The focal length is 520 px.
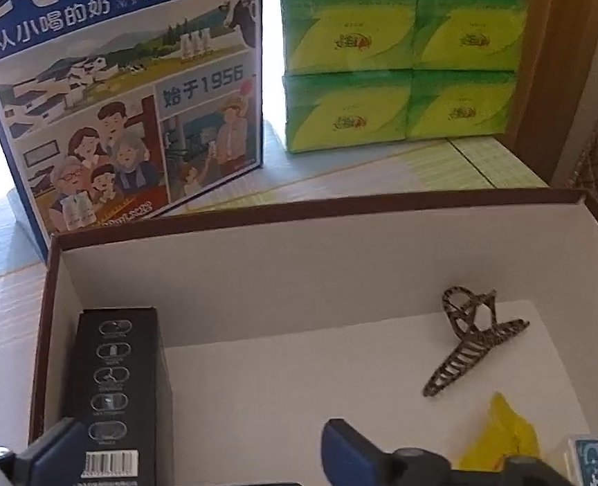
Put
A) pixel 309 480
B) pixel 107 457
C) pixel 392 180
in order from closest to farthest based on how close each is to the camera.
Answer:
pixel 107 457
pixel 309 480
pixel 392 180

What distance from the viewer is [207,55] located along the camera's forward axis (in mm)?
350

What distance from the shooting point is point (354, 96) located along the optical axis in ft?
1.49

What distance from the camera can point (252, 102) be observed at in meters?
0.40

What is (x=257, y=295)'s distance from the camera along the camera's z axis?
302 millimetres

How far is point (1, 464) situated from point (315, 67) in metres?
0.40

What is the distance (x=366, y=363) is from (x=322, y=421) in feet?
0.17

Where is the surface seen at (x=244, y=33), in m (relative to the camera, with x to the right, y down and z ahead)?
(-0.035, -0.155, 0.357)

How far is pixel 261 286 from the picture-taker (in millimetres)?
297

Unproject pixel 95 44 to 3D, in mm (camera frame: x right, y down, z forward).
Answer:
(-122, -128, 290)

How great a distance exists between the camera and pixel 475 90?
483mm

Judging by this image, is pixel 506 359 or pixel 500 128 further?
pixel 500 128

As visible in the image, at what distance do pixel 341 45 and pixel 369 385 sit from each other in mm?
275

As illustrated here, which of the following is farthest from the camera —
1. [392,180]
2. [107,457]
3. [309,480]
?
[392,180]

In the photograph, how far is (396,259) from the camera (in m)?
0.30

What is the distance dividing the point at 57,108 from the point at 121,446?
0.22 meters

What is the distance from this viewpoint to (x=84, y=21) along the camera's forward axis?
275mm

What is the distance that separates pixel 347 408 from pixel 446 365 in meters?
0.07

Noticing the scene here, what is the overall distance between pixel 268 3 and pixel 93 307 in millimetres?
281

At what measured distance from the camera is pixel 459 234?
0.30m

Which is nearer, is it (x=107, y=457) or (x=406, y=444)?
(x=107, y=457)

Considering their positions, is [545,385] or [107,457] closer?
[107,457]

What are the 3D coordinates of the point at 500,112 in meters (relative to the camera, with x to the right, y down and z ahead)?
(0.217, -0.141, 0.509)
